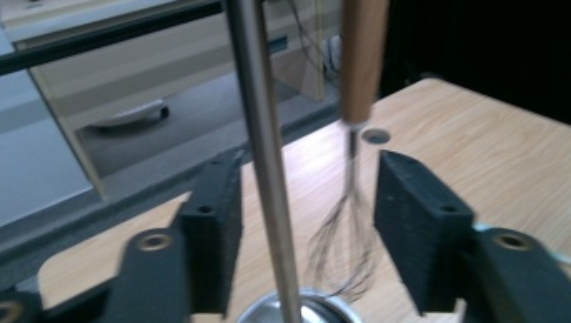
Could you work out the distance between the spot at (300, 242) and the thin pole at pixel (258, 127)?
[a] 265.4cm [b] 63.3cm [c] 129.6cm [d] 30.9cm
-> [d]
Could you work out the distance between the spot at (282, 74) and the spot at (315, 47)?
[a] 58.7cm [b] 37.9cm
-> [b]
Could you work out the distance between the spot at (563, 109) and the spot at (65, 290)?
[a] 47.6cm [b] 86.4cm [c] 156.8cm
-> [c]
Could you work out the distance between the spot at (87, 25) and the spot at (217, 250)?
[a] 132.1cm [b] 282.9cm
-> [a]
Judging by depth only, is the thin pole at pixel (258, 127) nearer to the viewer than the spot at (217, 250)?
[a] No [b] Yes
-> [a]
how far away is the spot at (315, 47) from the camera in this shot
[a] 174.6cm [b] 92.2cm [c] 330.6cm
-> [a]
